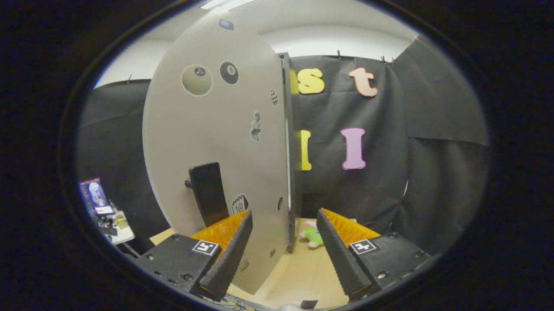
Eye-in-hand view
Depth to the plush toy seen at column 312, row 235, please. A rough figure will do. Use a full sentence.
The range from the camera to the plush toy seen at column 312, row 235 is 58 cm.
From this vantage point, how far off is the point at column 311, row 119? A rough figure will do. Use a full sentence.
As far as I can tell, the point at column 311, row 119 is 89 cm from the camera.
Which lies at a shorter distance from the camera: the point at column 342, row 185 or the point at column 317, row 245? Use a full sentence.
In the comparison between the point at column 342, row 185 and the point at column 317, row 245, the closer to the camera is the point at column 317, row 245.
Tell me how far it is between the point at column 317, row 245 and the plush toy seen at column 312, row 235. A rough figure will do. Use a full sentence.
The Euclidean distance from the point at column 317, row 245 to the plush toy seen at column 312, row 235 measures 7 cm.
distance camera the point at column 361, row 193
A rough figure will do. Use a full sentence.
The point at column 361, row 193 lies at roughly 86 cm from the camera.
